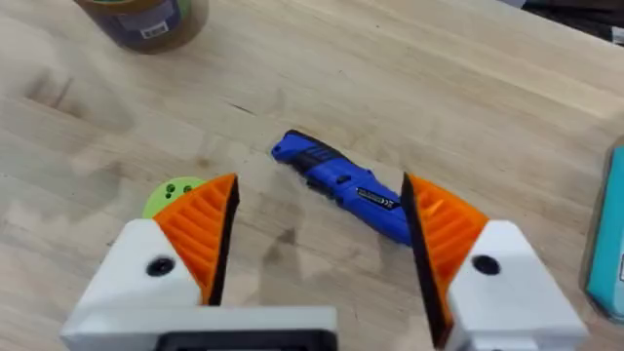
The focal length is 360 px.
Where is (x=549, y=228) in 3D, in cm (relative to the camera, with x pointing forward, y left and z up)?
(43.9, -28.7, -7.2)

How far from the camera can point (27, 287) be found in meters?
0.38

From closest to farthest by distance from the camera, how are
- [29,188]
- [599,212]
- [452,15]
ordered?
1. [29,188]
2. [599,212]
3. [452,15]

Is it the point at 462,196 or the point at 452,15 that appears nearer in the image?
the point at 462,196

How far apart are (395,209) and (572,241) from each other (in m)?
0.24

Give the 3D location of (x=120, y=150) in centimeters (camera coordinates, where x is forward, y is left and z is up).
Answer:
(42.8, 23.5, 2.4)

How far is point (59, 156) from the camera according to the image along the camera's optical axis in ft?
1.38

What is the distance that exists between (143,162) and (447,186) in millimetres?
371

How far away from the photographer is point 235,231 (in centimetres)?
41.1

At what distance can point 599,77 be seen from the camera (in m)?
0.51

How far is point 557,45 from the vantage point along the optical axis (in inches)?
20.39

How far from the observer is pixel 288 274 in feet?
1.32

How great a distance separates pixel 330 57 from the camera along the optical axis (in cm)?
48.4

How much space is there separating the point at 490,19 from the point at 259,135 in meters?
0.38

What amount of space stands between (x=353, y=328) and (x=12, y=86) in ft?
1.65

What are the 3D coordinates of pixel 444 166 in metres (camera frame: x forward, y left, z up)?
(0.451, -0.162, 0.005)

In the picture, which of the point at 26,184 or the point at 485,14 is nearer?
the point at 26,184

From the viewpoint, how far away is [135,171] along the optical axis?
0.42 meters

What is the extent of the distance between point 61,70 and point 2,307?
28.2cm

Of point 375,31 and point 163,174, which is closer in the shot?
point 163,174

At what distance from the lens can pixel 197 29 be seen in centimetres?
47.7

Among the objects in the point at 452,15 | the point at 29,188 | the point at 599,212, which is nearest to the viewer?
the point at 29,188

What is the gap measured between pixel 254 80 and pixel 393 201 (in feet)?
0.78
